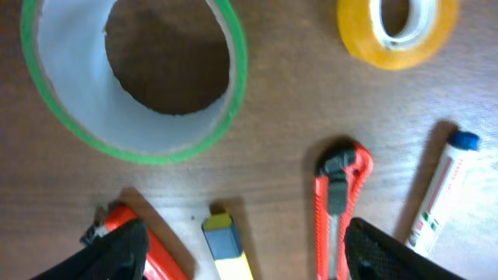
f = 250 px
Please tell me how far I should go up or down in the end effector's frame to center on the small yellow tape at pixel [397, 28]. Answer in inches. 2.6 in up
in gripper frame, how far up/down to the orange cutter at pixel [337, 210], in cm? 5.0 cm down
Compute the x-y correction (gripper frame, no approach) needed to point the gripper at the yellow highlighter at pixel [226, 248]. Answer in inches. 0.7 in to the left; 3.3 in down
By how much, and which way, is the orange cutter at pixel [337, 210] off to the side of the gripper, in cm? 6.3 cm to the right
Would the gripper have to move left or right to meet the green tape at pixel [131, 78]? left
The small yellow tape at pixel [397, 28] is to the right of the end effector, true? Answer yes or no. yes
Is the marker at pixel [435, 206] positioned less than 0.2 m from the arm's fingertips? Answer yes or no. yes
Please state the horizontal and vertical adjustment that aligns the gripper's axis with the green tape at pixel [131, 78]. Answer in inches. 2.8 in to the left; 1.5 in up
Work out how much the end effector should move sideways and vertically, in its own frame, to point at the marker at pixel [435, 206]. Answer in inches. 5.1 in to the right; 1.8 in down
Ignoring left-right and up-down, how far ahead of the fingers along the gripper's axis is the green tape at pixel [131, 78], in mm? approx. 84 mm
